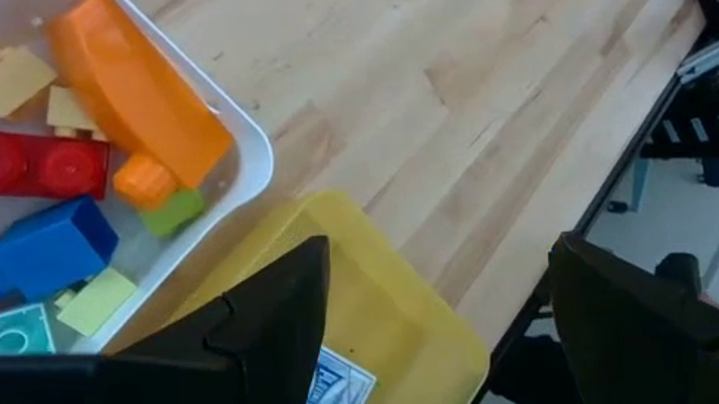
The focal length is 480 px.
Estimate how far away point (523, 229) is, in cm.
45.0
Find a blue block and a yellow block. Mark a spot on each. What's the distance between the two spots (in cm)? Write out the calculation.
Blue block: at (55, 248), depth ≈ 22.0 cm
Yellow block: at (87, 310), depth ≈ 23.6 cm
Offset in the image plane ≈ 3.4 cm
Depth offset = 23.6 − 22.0 = 1.6 cm
Straight-line distance = √(offset in the image plane² + depth offset²) = √(3.4² + 1.6²) = 3.8 cm
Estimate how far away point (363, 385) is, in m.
0.33
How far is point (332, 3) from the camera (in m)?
0.35
